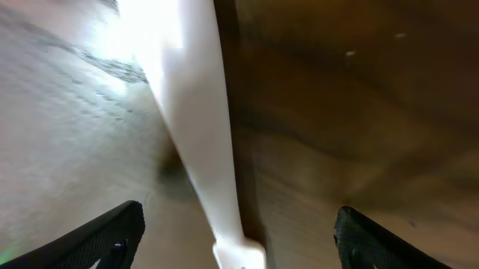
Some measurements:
gap fingertips the slim white plastic spoon at (x=172, y=26) - 2.8 inches
